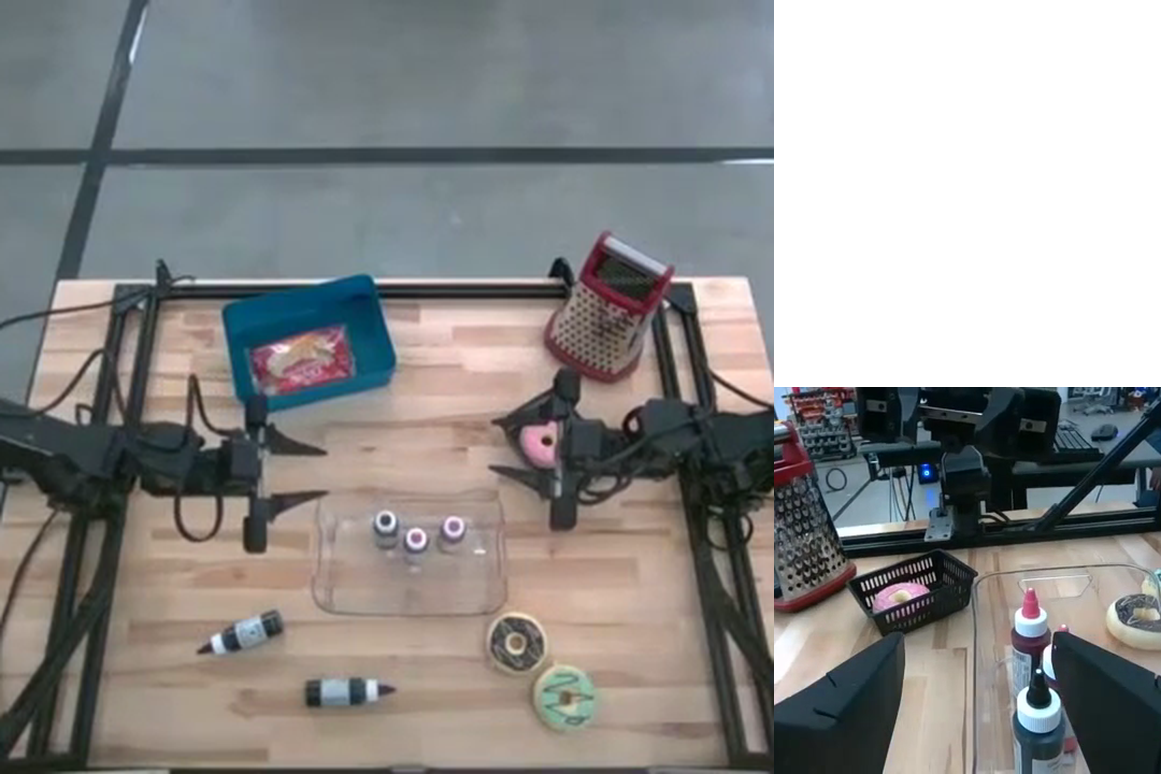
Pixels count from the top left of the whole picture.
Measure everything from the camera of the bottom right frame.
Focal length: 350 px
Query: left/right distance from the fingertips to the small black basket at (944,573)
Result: Left by 0.8 in.
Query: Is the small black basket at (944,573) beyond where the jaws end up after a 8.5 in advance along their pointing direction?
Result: Yes.
